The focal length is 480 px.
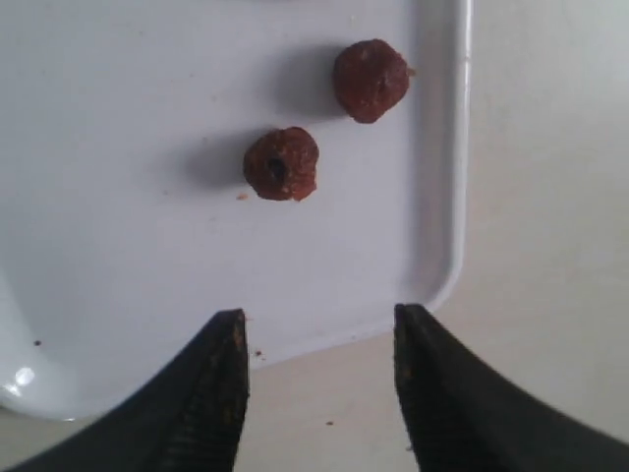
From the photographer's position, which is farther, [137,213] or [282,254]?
[282,254]

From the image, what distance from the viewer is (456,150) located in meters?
0.20

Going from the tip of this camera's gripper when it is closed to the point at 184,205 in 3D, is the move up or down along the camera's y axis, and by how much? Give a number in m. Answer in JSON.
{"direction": "up", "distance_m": 0.035}

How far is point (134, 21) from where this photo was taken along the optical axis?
0.498 ft

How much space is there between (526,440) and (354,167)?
13.9 centimetres

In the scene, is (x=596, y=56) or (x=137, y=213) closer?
(x=137, y=213)

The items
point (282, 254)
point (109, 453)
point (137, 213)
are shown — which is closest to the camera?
point (109, 453)

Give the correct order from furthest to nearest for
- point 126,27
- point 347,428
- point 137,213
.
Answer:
point 347,428
point 137,213
point 126,27

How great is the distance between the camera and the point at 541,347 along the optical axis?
0.27 m

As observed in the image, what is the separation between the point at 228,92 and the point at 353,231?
77mm

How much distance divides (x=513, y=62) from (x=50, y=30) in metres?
0.17

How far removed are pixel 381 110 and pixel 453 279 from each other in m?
0.10

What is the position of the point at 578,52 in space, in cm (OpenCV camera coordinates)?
(11.2, -6.8, 20.5)

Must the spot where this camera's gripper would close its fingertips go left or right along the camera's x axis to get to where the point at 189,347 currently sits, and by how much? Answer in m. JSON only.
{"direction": "left", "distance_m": 0.026}

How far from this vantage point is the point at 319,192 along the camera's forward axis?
19.3 cm

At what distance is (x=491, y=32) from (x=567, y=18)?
0.04m

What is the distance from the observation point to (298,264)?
203mm

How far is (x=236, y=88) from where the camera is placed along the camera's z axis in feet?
0.55

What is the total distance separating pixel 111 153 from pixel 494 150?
155mm

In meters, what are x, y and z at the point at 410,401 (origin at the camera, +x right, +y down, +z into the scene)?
(0.023, 0.044, 0.115)

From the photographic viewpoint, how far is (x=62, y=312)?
18.1 centimetres

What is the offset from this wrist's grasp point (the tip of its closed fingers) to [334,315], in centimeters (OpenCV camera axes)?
(0.8, 1.4, 9.9)

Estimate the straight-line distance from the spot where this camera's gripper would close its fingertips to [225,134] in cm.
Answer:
8.7

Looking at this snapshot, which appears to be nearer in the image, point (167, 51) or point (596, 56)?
point (167, 51)

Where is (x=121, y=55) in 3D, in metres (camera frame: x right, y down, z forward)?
(-0.060, -0.050, 0.154)

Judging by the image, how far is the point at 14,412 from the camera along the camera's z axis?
0.19 meters

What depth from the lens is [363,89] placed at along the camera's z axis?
0.516 ft
